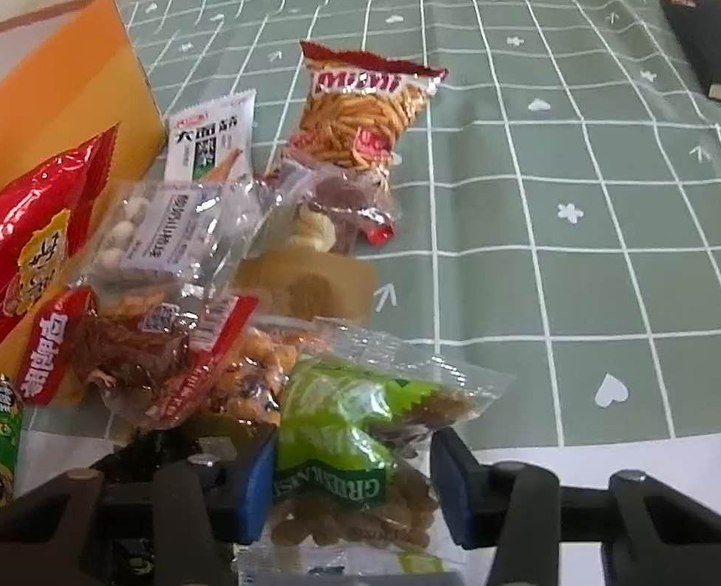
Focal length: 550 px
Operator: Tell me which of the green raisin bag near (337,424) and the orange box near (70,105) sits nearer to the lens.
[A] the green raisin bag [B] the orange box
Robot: [A] the green raisin bag
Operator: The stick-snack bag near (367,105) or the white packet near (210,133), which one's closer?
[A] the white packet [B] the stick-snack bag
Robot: [B] the stick-snack bag
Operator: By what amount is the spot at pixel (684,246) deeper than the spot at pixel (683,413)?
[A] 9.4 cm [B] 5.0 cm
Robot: [B] 5.0 cm
